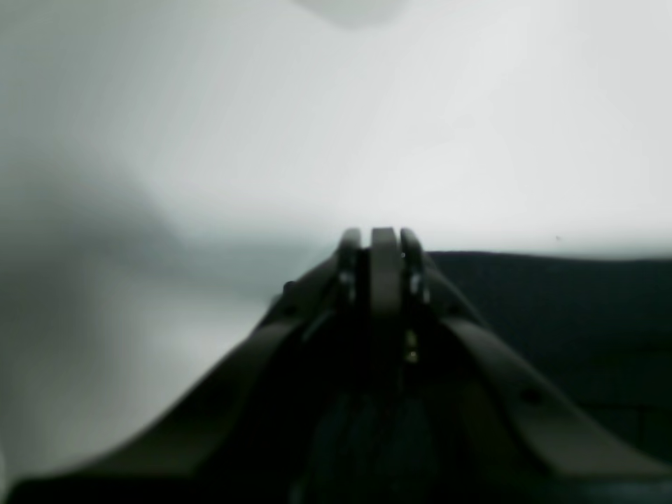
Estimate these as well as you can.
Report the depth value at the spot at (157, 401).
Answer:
0.22 meters
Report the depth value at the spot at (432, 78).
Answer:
0.28 meters
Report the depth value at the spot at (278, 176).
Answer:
0.25 meters
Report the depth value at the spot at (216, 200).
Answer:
0.25 meters
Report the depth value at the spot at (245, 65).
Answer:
0.28 meters
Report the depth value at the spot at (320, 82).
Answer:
0.27 meters
